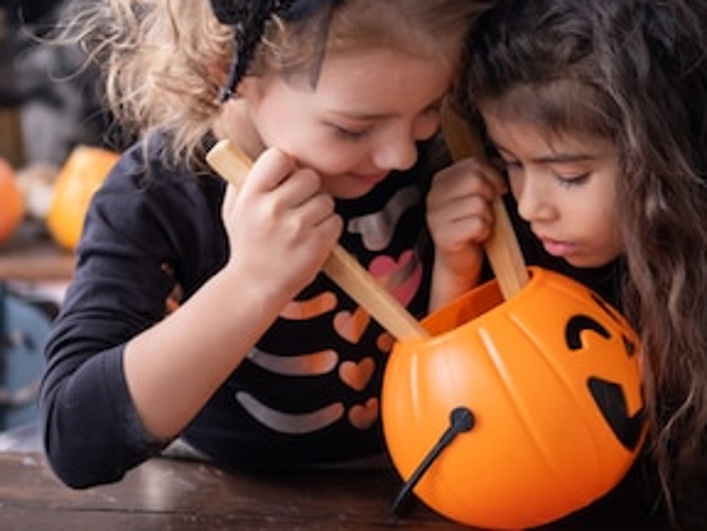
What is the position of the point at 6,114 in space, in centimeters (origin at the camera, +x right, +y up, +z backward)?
(-60, 26, -289)

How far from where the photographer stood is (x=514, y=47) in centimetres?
119

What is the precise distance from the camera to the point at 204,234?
134 centimetres

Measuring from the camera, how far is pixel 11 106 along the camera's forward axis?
2.84 meters

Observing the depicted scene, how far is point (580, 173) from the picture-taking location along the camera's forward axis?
1.21 m

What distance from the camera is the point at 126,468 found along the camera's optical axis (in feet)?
4.07

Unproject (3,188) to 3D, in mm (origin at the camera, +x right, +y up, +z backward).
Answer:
(-560, 124, -2677)

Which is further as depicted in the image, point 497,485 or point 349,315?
point 349,315

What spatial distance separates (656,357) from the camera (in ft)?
3.99

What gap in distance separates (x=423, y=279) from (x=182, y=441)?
28cm

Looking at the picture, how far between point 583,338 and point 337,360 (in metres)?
0.29

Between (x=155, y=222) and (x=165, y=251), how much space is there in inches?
1.0

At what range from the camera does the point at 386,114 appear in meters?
1.17

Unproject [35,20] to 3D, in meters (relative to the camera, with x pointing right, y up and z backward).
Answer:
(-0.53, 0.41, -2.78)

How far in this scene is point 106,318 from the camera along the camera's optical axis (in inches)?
50.4

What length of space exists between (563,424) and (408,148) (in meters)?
0.22

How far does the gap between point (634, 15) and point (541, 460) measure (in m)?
0.31

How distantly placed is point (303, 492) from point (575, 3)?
425mm

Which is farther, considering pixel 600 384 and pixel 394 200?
pixel 394 200

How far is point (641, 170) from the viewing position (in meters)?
1.18
